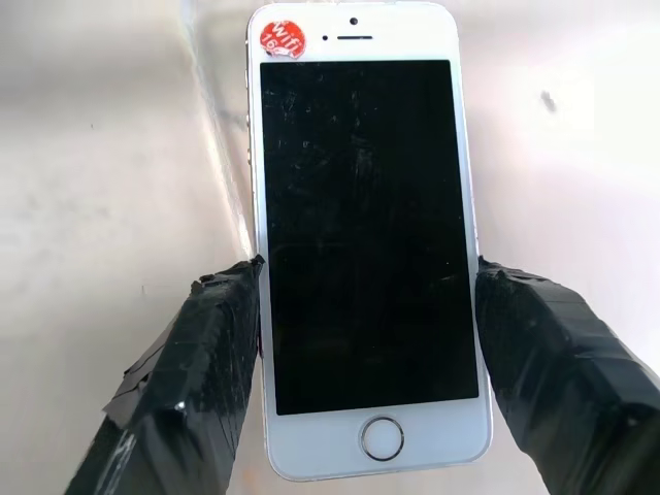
larger camera distance point x=288, y=191 or point x=134, y=128: point x=134, y=128
larger camera distance the phone located at x=363, y=237 or point x=38, y=63: point x=38, y=63
larger camera distance point x=198, y=168 or point x=325, y=17: point x=198, y=168
larger camera distance point x=227, y=470 or point x=553, y=212: point x=553, y=212
point x=325, y=17 distance from the phone located at x=363, y=237 (mm): 58
Euclidean distance point x=198, y=168 to point x=134, y=128 (mm): 25
